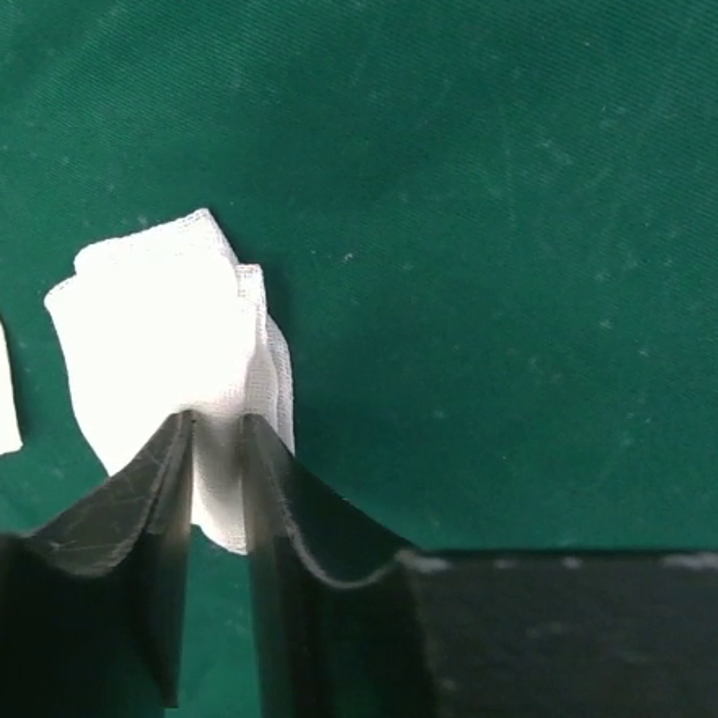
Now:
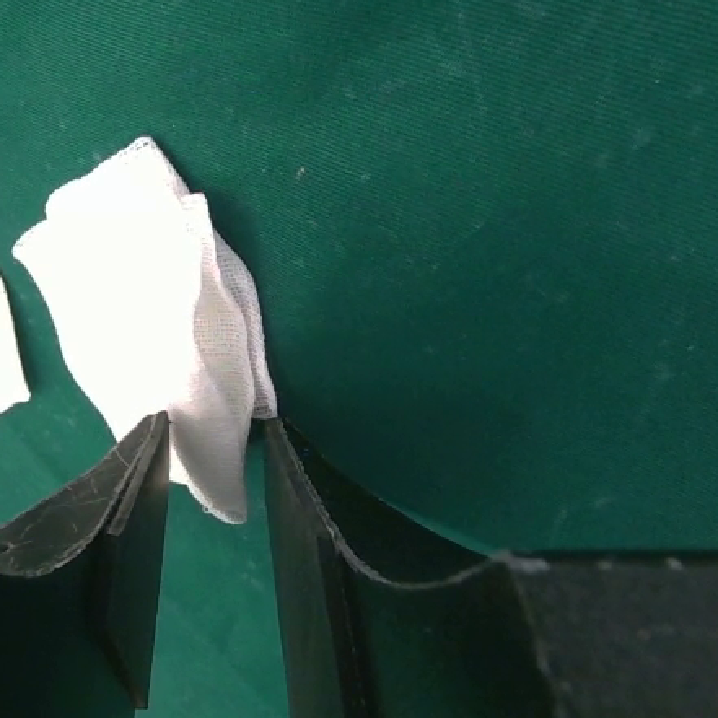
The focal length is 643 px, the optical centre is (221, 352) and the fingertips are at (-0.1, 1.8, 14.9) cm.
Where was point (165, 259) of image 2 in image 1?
[212, 323]
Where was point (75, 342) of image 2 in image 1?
[85, 391]
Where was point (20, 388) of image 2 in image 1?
[12, 436]
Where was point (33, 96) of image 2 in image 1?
[82, 155]
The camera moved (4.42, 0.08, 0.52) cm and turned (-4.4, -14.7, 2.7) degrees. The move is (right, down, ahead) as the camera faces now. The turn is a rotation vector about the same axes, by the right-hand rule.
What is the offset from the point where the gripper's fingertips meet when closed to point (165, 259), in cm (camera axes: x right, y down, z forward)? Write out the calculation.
In image 1: (212, 323)
Lens distortion: small
With the camera's turn undone = (212, 323) rotated by (4.4, 14.7, -2.7) degrees = (378, 268)
Parallax in x = 378 - 165 = 213 px
Pixels from centre = 378 - 221 = 157 px
Depth = (focal length · move right - pixels from centre · move ahead) / parallax = (643 · 4.42 - 157 · 0.52) / 213 = (2842.06 - 81.64) / 213 = 2760.42 / 213 = 13.0 cm
Right of the camera = (x - centre x) · depth / focal length = (165 - 221) · 13.0 / 643 = -1.1 cm
Down from the camera = (y - centre y) · depth / focal length = (259 - 352) · 13.0 / 643 = -1.9 cm
Offset = (right, down, depth) - fingertips = (-1.1, -1.9, 13.0) - (-0.1, 1.8, 14.9) = (-1.0, -3.7, -1.9) cm
Would closing now pinch that exact spot? no
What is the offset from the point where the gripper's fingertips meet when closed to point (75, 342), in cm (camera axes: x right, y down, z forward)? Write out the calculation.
In image 1: (85, 391)
Lens distortion: small
With the camera's turn undone = (85, 391) rotated by (4.4, 14.7, -2.7) degrees = (253, 343)
Parallax in x = 253 - 75 = 178 px
Pixels from centre = 253 - 221 = 32 px
Depth = (focal length · move right - pixels from centre · move ahead) / parallax = (643 · 4.42 - 32 · 0.52) / 178 = (2842.06 - 16.64) / 178 = 2825.42 / 178 = 15.9 cm
Right of the camera = (x - centre x) · depth / focal length = (75 - 221) · 15.9 / 643 = -3.6 cm
Down from the camera = (y - centre y) · depth / focal length = (342 - 352) · 15.9 / 643 = -0.2 cm
Offset = (right, down, depth) - fingertips = (-3.6, -0.2, 15.9) - (-0.1, 1.8, 14.9) = (-3.5, -2.0, 1.0) cm
Would closing now pinch that exact spot? no
